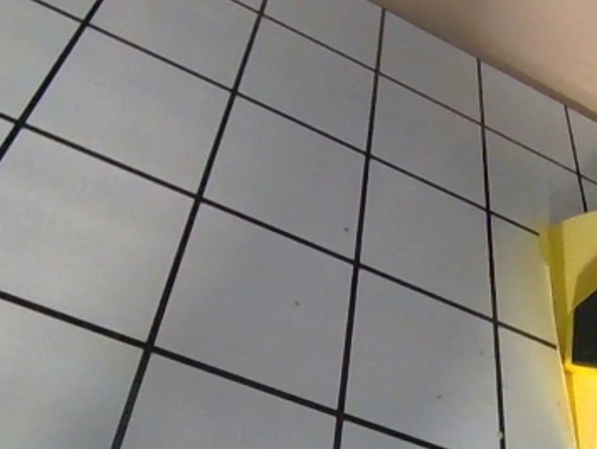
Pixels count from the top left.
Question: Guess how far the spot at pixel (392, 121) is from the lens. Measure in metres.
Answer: I'd say 0.499 m.

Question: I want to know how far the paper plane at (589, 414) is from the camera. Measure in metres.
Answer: The depth is 0.381 m.

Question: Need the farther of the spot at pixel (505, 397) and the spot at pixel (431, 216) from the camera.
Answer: It's the spot at pixel (431, 216).

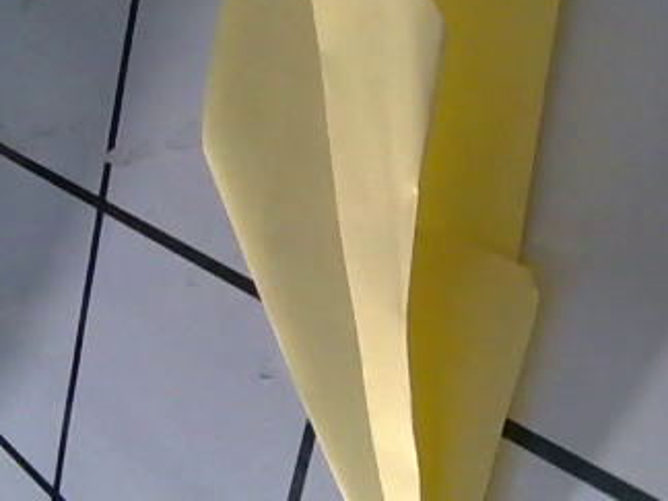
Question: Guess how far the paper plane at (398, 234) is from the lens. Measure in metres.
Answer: I'd say 0.158 m.

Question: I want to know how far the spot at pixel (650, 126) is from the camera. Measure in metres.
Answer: The depth is 0.135 m.

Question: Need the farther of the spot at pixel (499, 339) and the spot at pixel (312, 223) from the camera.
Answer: It's the spot at pixel (312, 223).

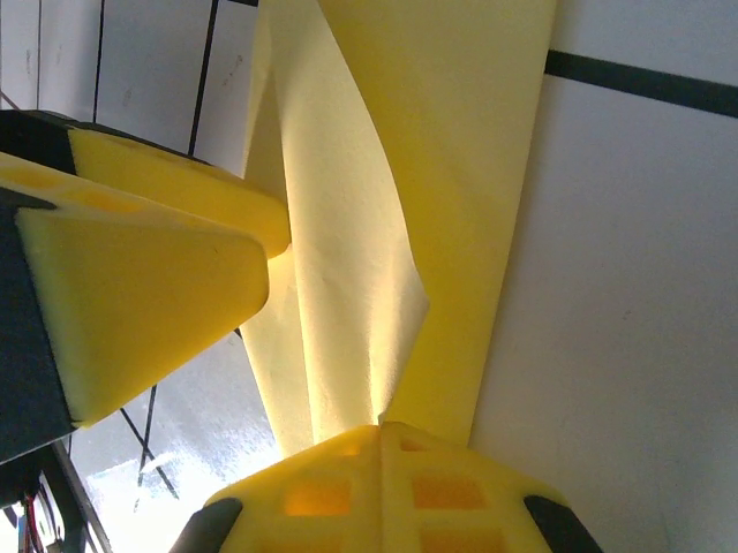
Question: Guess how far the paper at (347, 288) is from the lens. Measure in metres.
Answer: I'd say 0.109 m.

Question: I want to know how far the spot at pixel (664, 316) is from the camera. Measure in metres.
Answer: The depth is 0.073 m.

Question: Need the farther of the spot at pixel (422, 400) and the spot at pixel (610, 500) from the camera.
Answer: It's the spot at pixel (422, 400).

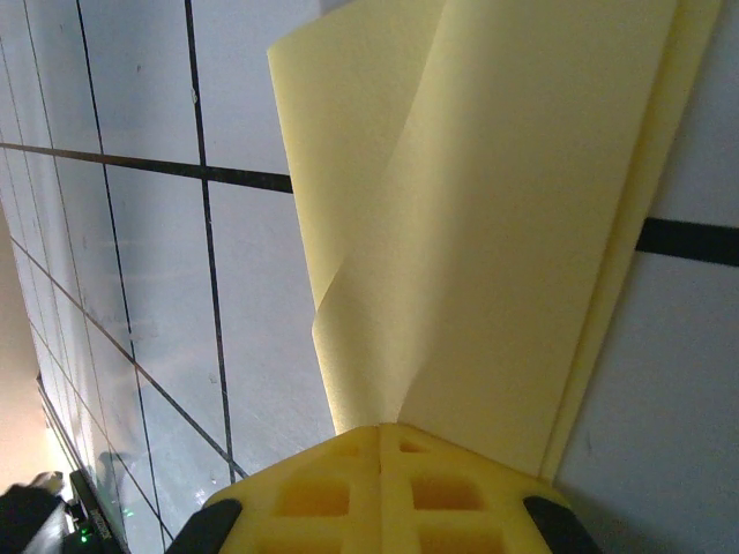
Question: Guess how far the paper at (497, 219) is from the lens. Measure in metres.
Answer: I'd say 0.064 m.

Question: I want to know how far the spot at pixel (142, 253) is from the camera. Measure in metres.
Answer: The depth is 0.185 m.

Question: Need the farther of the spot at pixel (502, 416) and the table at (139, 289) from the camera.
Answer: It's the table at (139, 289).

